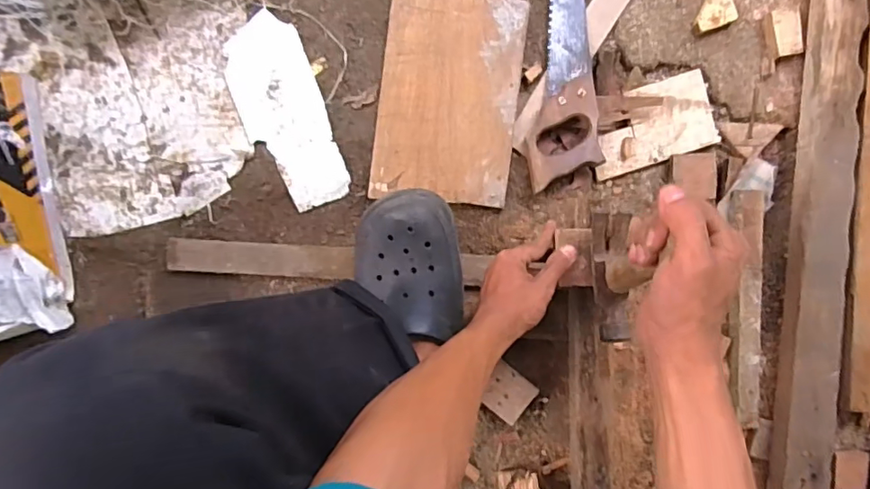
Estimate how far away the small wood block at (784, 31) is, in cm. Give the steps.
Edge pixels: (783, 8), (783, 59)
Real size ≈ 6.8 cm
Apparent size = 59 − 8 = 51 px
Focal length ≈ 550 px
Depth = focal length × real size / apparent size = 550 × 6.8 / 51 = 73.3 cm
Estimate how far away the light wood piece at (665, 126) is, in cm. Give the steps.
Edge pixels: (595, 170), (719, 130)
Real size ≈ 17.3 cm
Apparent size = √((719 − 595)² + (170 − 130)²) = 130 px
Depth = focal length × real size / apparent size = 550 × 17.3 / 130 = 73.2 cm
